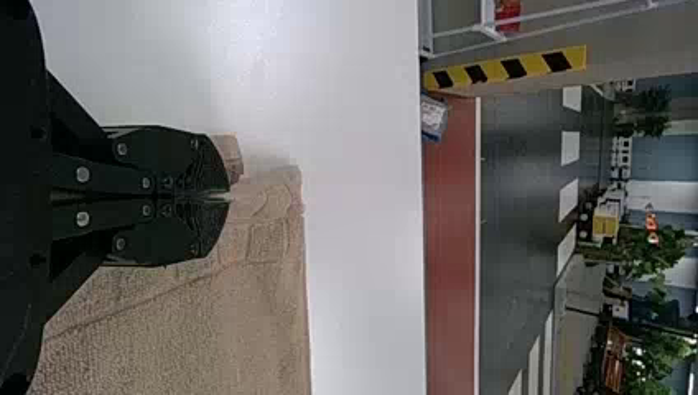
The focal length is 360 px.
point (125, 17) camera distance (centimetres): 19.2
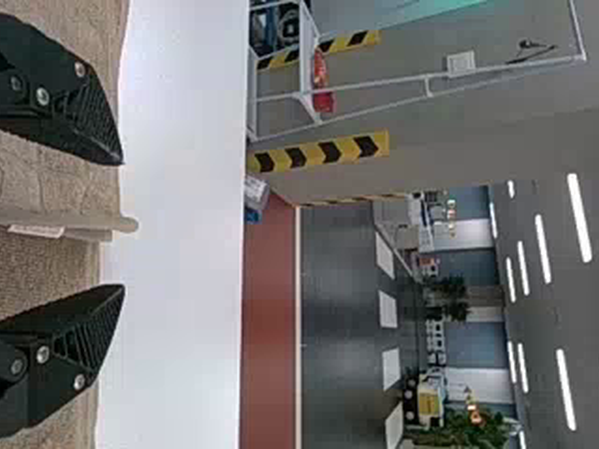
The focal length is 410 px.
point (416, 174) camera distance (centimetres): 241.5
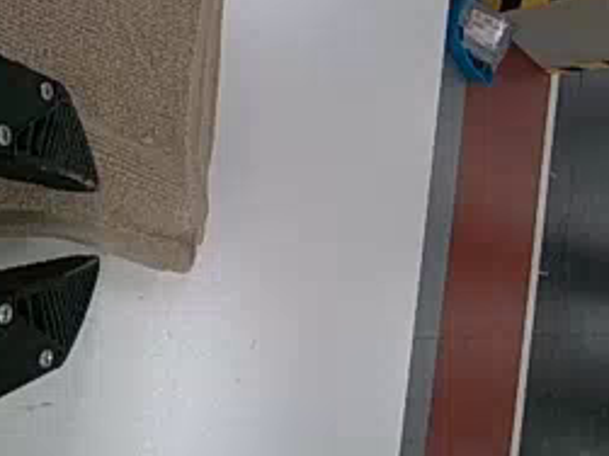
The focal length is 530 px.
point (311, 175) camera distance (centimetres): 31.9
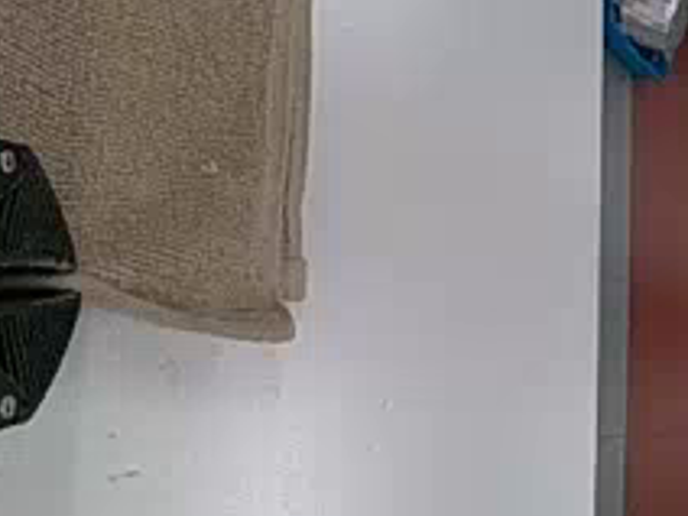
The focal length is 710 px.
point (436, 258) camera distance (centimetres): 32.0
